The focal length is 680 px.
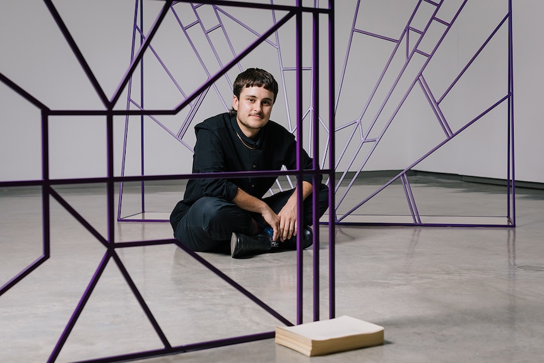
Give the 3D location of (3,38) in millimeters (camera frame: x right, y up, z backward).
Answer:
(-2517, 1343, -6359)

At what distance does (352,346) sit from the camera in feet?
5.57

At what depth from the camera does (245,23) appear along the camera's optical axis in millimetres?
7137

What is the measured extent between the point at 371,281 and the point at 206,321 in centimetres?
77

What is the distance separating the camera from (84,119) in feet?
21.4

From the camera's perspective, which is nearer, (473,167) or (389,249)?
(389,249)

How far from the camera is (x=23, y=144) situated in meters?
6.44

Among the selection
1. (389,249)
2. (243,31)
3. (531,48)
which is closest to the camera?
(389,249)

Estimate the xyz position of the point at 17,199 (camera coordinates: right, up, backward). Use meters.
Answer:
(-2.10, -0.15, -5.61)

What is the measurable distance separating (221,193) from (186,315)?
0.98 meters

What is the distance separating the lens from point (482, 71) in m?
6.71

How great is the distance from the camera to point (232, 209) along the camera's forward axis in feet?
9.71

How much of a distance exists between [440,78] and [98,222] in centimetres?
448

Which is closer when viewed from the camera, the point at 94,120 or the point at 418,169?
the point at 94,120

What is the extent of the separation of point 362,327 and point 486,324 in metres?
0.40

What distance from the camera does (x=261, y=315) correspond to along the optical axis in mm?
2021

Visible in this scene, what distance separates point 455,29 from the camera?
7164 millimetres

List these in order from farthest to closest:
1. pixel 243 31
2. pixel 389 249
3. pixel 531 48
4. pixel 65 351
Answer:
pixel 243 31, pixel 531 48, pixel 389 249, pixel 65 351

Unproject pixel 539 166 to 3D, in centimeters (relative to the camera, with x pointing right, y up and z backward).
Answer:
(234, 13, -591)

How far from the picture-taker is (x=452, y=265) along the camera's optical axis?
9.10ft

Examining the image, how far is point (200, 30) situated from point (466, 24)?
8.99 feet

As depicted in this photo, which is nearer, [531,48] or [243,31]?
[531,48]

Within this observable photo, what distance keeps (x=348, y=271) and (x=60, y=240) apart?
1.62m
